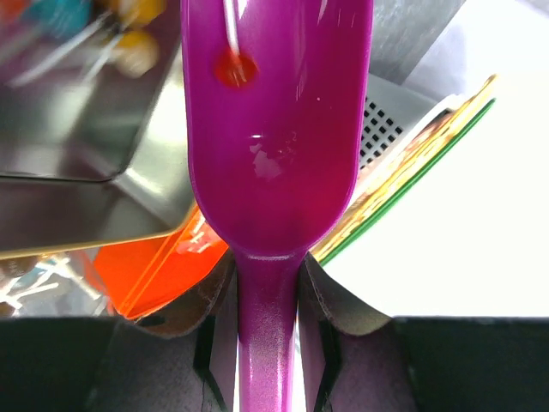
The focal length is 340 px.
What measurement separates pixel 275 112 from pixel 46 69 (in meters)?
0.127

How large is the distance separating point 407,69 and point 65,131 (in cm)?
46.9

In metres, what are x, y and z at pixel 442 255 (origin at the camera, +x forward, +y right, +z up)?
(0.585, 0.297, -0.085)

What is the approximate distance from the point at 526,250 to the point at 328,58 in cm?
55.6

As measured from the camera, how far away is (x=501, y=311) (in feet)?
1.796

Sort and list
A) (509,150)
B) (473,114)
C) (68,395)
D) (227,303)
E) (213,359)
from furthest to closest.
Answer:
(509,150) → (473,114) → (227,303) → (213,359) → (68,395)

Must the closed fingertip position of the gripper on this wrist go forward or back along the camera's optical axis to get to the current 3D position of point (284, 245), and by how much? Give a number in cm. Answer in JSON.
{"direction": "back", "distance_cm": 3.8}

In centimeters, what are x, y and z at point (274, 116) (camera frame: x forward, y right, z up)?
(10.1, 0.1, 2.7)

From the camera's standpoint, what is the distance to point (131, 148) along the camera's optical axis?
9.14 inches

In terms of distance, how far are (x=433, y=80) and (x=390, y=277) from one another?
0.367 metres

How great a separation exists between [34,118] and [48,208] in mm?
47

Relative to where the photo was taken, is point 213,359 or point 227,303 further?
point 227,303

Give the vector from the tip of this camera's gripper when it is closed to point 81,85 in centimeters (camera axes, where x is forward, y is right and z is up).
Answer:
(2.5, -9.8, 8.4)

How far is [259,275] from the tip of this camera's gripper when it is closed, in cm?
3.5

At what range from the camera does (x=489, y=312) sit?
1.837 ft

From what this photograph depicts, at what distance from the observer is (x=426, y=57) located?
505mm

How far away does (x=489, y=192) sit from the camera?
51.0 cm

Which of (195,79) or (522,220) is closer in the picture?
(195,79)

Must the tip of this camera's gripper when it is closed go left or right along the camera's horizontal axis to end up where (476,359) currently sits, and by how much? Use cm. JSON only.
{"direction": "right", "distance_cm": 2.1}

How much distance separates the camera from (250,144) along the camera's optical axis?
0.103 m

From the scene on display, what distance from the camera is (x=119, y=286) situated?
29.3cm

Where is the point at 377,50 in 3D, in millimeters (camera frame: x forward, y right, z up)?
(377, 118, 177)

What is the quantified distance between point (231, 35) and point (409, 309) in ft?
2.220

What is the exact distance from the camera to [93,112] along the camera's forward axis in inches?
7.53

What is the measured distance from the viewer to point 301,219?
0.110m

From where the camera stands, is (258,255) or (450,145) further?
(450,145)

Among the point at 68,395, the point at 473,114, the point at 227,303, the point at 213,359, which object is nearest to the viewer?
the point at 68,395
